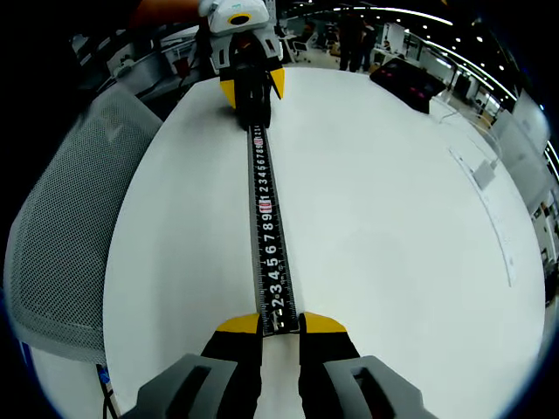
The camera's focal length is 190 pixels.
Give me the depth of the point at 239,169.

200 millimetres

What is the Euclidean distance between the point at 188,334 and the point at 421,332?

205 millimetres

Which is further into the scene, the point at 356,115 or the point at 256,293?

the point at 356,115

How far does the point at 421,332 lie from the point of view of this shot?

110 millimetres

